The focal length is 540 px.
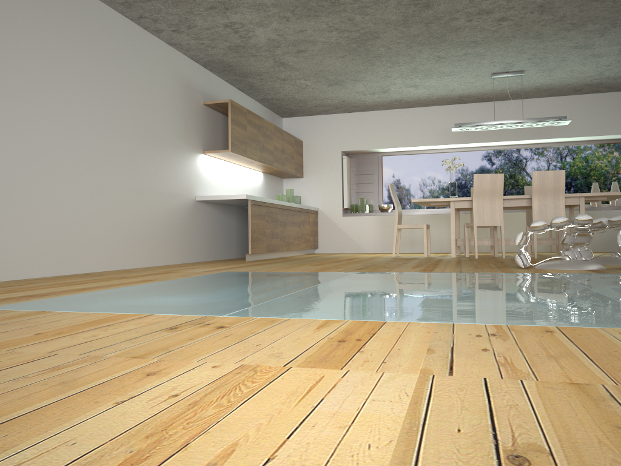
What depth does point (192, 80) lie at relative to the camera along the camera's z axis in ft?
21.4

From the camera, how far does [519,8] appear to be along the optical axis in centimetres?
516

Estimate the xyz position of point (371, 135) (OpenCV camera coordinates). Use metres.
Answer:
(1.05, -1.41, 9.28)

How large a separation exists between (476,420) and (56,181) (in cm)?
422

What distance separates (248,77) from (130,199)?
281cm

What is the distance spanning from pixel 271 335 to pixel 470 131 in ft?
26.2

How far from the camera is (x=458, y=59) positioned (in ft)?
21.7

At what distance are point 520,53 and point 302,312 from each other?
563cm

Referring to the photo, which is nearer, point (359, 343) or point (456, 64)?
point (359, 343)

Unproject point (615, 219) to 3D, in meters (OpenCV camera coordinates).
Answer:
(2.66, 0.02, 4.69)

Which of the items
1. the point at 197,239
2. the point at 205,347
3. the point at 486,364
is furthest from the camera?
the point at 197,239

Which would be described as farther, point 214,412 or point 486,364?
point 486,364

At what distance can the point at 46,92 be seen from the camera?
4.22m

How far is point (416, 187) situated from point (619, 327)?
799 centimetres

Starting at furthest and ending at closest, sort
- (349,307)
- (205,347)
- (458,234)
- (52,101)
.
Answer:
(458,234) → (52,101) → (349,307) → (205,347)

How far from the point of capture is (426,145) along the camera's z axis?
9.01 metres

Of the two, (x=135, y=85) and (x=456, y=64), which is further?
(x=456, y=64)

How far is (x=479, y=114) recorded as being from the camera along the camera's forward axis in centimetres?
879

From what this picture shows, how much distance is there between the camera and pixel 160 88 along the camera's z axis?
5815 mm

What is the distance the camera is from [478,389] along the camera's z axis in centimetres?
96

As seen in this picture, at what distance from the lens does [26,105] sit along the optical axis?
403 cm

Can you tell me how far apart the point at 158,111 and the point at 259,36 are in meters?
1.35

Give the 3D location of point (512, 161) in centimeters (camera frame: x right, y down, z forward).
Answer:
(340, -93, 903)
